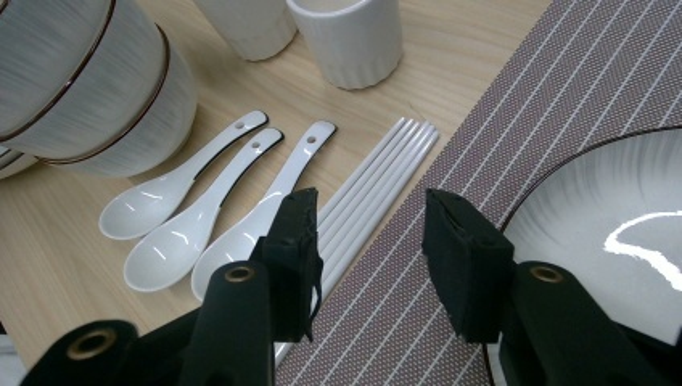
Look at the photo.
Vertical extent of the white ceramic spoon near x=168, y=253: 22mm
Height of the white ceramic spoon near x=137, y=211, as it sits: 22mm
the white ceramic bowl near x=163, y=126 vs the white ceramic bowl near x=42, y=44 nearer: the white ceramic bowl near x=42, y=44
